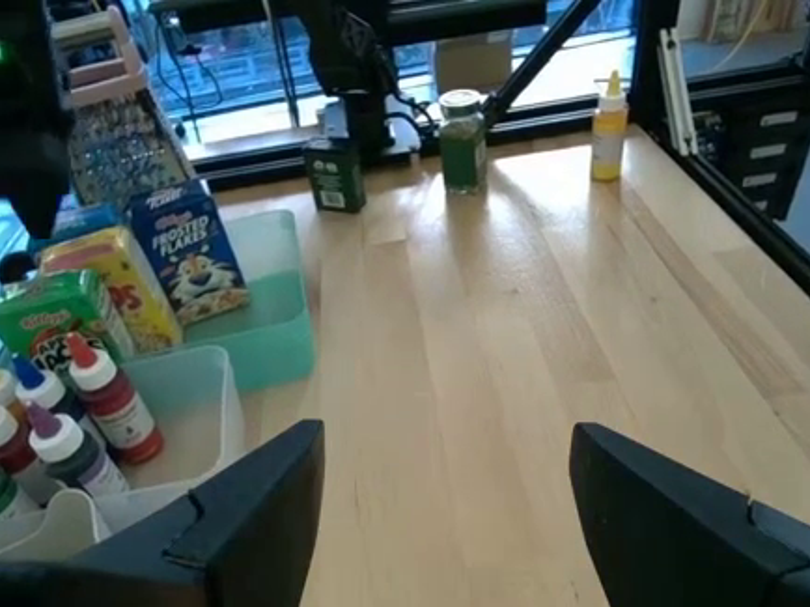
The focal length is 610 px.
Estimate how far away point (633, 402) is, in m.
0.45
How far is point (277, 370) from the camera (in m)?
0.51
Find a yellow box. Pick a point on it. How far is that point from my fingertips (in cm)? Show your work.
Where the fingertips would meet: pixel (446, 447), depth: about 11.0 cm
Yellow box: pixel (105, 253), depth: about 47.0 cm
Ahead = object depth - fingertip depth = 47.0 - 11.0 = 36.0 cm
Right of the fingertips: about -23.3 cm
Down from the fingertips: about -8.9 cm
Straight-line distance = sqrt(ahead^2 + right^2 + down^2) = sqrt(36.0^2 + (-23.3)^2 + (-8.9)^2) = 43.8 cm
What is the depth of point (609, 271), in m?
0.57
